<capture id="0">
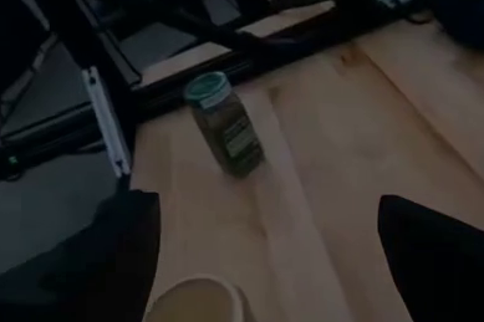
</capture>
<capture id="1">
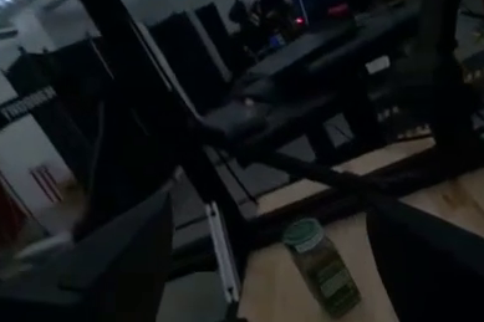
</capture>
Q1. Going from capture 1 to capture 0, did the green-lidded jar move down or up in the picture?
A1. up

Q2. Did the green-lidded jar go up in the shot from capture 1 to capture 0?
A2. yes

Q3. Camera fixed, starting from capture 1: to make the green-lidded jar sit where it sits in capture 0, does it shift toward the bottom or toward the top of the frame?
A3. toward the top

